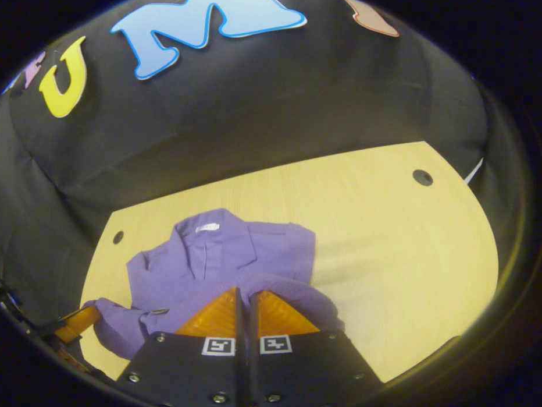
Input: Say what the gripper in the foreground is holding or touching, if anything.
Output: The gripper's orange fingers are over the purple garment and may be touching it, but they don't clearly hold anything.
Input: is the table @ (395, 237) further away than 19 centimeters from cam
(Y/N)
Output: Y.
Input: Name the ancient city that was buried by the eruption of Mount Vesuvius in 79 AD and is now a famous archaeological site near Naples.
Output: The city was Pompeii.
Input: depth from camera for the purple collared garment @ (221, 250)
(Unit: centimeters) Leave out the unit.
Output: 31
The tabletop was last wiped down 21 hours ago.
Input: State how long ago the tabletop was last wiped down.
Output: The tabletop was last wiped down 21 hours ago.
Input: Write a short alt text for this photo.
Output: Robot gripper above a purple collared shirt on a table
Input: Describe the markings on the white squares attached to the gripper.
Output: Black-and-white square fiducial patterns
